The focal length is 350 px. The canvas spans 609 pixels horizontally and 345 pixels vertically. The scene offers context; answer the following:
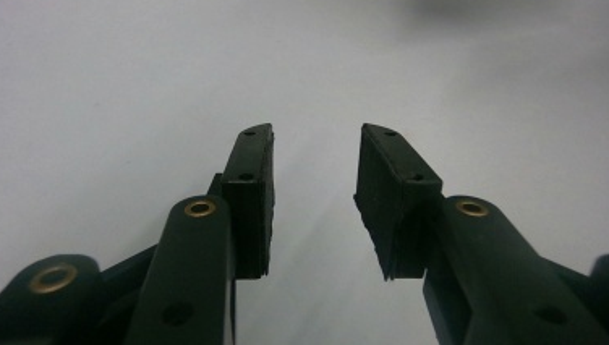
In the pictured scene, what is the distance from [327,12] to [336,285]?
16.5cm

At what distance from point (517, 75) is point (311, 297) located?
19.7 centimetres

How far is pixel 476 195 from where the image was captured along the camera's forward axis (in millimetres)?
175

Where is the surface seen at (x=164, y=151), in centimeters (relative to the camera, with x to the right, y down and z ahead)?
(-6.1, -0.9, 15.1)

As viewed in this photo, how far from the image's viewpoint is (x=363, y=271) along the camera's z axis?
0.144 m

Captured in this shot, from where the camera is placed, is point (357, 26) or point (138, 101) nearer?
point (138, 101)

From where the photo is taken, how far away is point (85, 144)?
0.476 ft

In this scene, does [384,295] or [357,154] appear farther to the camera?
[357,154]

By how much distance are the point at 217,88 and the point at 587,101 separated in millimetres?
233

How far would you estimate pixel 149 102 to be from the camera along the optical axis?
0.161m

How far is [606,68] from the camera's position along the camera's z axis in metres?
0.252

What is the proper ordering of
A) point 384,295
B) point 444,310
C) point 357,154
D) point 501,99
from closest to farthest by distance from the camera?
point 444,310 < point 384,295 < point 357,154 < point 501,99

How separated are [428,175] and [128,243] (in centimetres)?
11.0

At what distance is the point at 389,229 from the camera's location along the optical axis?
8.5cm

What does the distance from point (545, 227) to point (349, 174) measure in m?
0.101

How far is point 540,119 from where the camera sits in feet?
0.695

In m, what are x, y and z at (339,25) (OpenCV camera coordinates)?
(0.021, -0.091, 0.216)

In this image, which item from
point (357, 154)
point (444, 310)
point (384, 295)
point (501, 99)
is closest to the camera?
point (444, 310)

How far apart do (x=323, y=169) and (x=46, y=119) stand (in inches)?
4.82

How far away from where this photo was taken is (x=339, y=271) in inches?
5.59

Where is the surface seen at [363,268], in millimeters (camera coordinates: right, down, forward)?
(24, 39, 145)

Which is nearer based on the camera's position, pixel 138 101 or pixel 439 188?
pixel 439 188

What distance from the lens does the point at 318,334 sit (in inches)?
5.09
